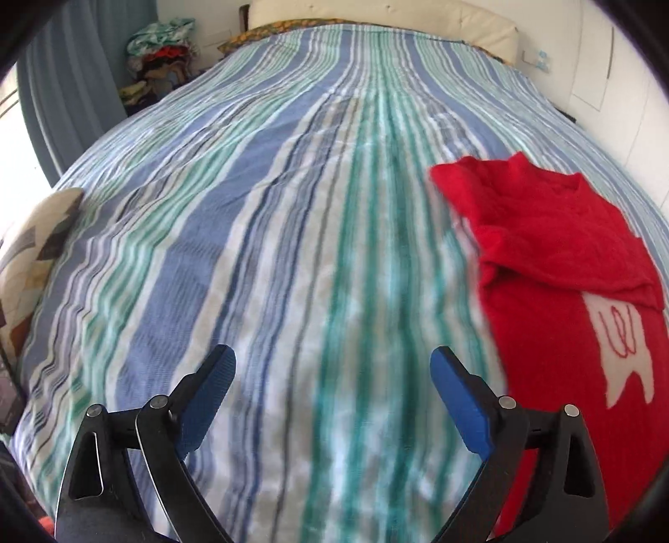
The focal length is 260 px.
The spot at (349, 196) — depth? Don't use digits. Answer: twenty-one centimetres
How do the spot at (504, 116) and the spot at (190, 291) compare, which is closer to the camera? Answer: the spot at (190, 291)
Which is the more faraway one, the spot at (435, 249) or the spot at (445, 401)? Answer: the spot at (435, 249)
